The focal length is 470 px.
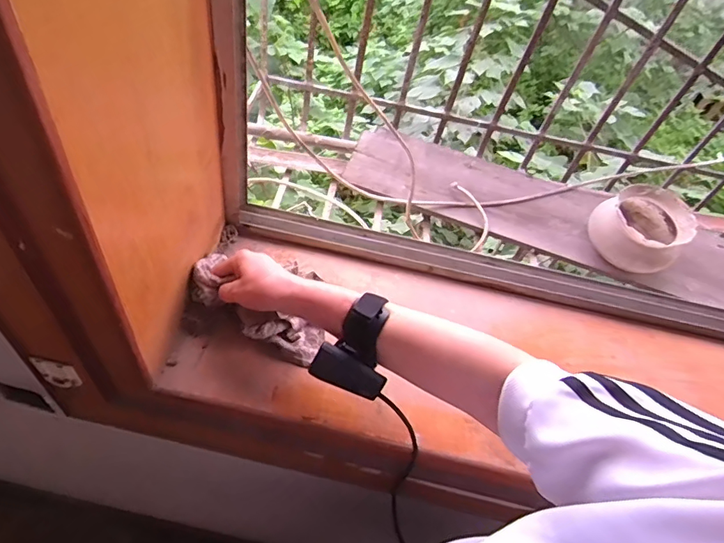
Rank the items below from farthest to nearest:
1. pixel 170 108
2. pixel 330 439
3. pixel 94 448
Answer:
pixel 94 448 > pixel 330 439 > pixel 170 108

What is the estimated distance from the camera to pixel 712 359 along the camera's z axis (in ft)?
2.02

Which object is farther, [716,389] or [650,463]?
[716,389]

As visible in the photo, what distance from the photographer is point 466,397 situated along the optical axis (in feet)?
1.36

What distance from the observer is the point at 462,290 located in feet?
2.01

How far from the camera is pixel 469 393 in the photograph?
410 mm

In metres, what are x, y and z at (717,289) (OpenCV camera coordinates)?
(0.638, 0.033, 0.918)

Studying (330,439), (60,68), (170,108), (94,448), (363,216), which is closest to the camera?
(60,68)

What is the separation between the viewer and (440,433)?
50.2 centimetres

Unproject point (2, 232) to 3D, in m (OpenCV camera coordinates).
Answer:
(-0.242, -0.026, 0.299)

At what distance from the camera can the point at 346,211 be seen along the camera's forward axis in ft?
3.00

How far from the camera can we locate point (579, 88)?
2.28m

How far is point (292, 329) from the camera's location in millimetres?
529

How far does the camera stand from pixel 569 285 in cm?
63.0

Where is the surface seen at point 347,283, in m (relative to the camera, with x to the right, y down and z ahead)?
(-0.019, 0.015, 0.599)

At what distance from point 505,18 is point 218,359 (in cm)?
242.0

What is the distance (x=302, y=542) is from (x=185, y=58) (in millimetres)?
1039

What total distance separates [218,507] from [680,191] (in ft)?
4.67

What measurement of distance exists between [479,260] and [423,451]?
26.1 cm

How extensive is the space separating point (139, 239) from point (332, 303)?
176 mm

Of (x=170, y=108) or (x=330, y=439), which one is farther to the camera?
(x=330, y=439)

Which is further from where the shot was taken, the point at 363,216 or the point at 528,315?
the point at 363,216

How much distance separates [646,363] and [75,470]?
1.15 m
